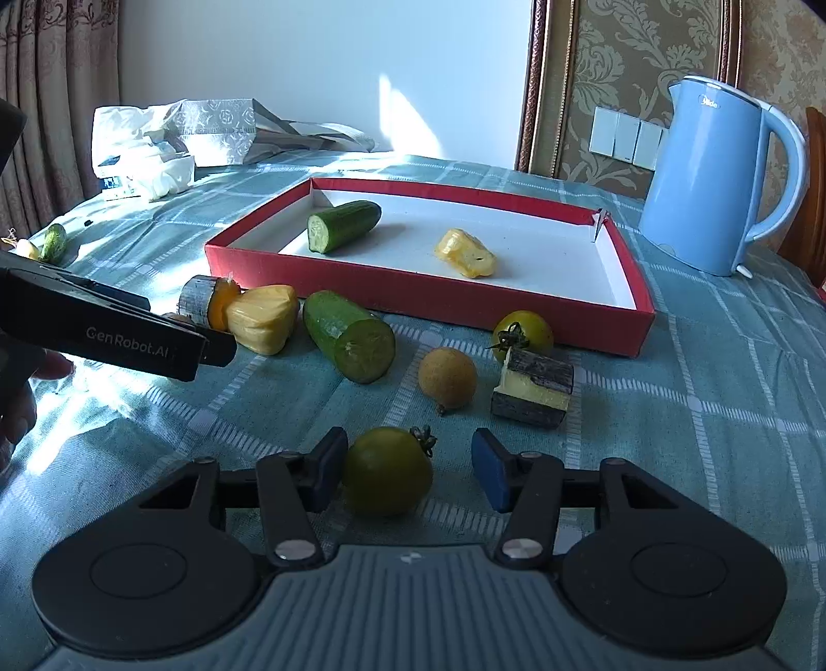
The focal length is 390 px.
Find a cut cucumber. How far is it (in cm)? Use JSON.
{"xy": [351, 336], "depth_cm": 18.9}
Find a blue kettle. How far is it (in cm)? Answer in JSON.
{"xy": [707, 185], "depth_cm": 31.8}
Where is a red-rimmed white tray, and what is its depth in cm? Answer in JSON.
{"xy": [569, 269], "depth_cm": 30.9}
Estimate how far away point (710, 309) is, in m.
0.289
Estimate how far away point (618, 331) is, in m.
0.212
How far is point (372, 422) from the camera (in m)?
0.184
